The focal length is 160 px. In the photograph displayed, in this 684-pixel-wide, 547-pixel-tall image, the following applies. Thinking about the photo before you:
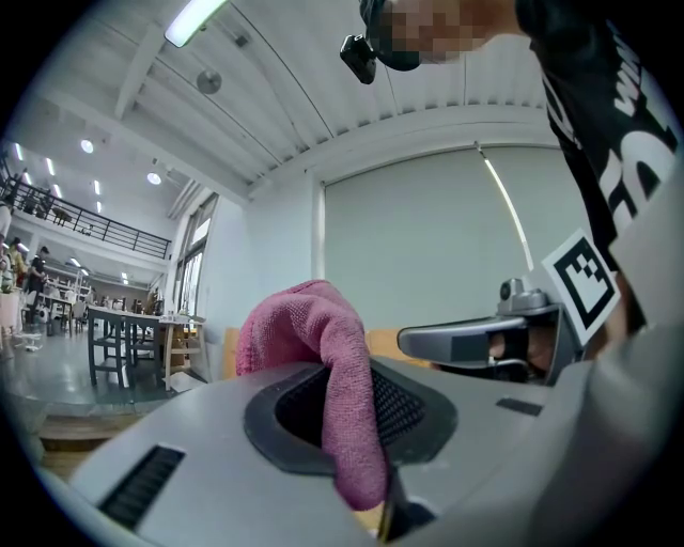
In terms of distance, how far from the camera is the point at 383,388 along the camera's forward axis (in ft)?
0.23

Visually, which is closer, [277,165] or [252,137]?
[252,137]

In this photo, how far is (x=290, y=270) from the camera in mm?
1429

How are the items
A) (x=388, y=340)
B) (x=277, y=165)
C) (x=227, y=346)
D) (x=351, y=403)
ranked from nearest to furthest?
(x=351, y=403)
(x=388, y=340)
(x=227, y=346)
(x=277, y=165)

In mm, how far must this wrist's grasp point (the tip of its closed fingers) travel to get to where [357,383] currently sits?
39

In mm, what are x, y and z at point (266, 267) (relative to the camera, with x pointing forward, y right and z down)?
(1576, -803, -67)

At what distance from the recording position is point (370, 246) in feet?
4.44

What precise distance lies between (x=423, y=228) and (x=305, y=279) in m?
1.07

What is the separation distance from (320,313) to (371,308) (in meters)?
1.19

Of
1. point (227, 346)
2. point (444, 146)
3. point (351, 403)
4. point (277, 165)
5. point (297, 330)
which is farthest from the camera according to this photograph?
point (277, 165)

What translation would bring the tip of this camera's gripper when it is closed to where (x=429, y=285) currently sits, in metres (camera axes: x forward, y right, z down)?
(0.993, 0.618, 0.033)

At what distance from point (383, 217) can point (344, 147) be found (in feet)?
2.86

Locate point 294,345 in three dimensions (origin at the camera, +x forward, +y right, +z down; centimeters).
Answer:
(9.6, -3.2, 4.6)

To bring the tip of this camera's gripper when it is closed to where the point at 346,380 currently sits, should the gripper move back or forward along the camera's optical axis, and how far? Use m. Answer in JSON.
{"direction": "back", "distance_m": 0.039}

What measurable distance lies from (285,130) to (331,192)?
33.89 inches

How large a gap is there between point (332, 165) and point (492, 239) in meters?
1.70

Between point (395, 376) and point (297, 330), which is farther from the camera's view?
point (297, 330)

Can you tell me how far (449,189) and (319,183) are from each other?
53.49 inches

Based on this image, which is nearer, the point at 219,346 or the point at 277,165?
the point at 219,346

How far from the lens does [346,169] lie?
1595mm

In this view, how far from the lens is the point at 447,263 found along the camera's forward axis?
108.1 cm

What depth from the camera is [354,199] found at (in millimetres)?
1534

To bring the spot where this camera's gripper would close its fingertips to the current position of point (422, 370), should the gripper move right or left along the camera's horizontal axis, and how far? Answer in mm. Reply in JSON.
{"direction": "right", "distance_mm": 33}

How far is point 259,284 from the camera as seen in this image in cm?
156.8

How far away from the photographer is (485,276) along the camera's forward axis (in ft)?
3.11

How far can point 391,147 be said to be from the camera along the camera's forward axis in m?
1.38

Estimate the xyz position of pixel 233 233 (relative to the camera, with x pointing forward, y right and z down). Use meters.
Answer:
(2.065, -1.627, -0.601)
